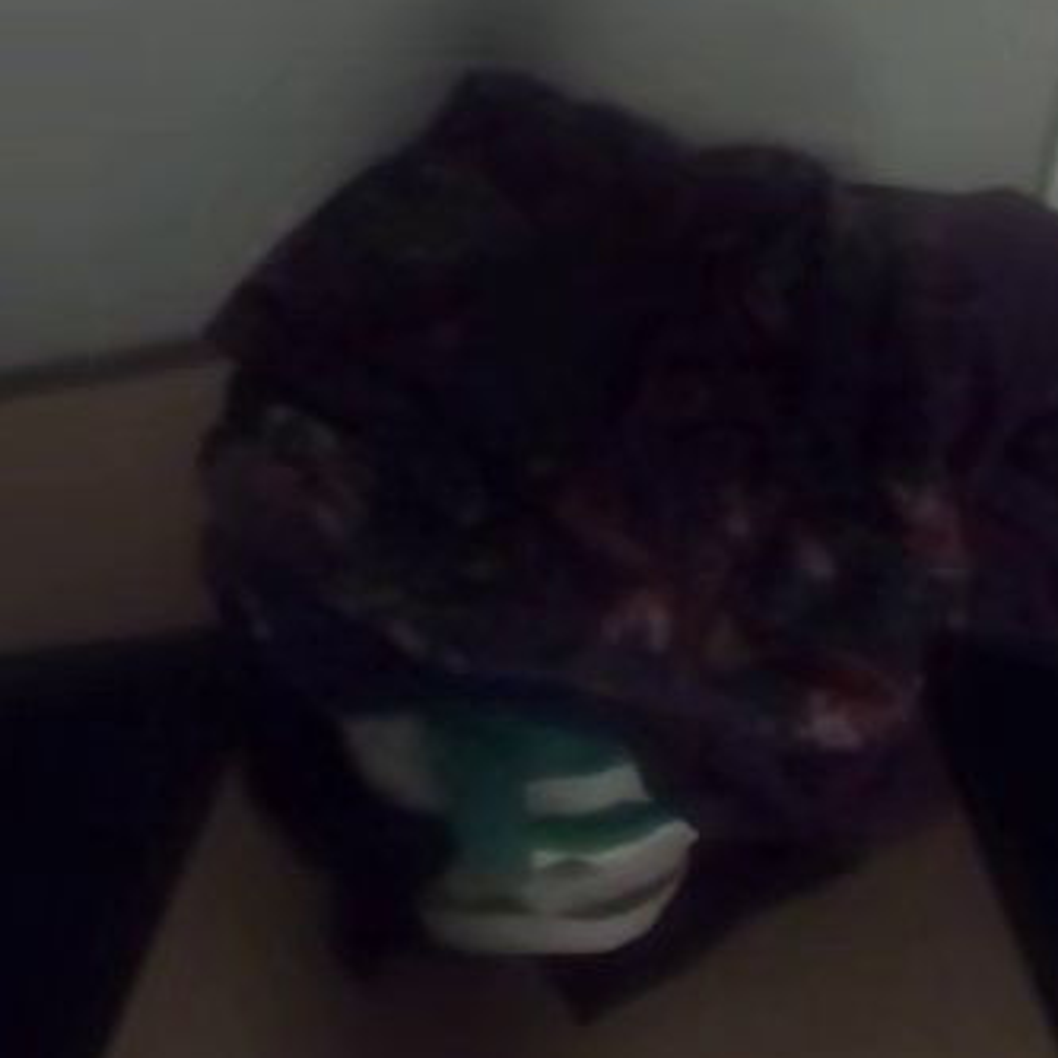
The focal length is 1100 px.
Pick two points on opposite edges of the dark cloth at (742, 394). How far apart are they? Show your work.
Physical size ≈ 18.3 cm
Endpoints: (651, 786), (798, 158)
Size in the image = √((798 − 651)² + (786 − 158)²) = 645 px
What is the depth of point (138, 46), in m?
0.595
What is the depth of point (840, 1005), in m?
0.366
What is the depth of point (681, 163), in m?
0.327
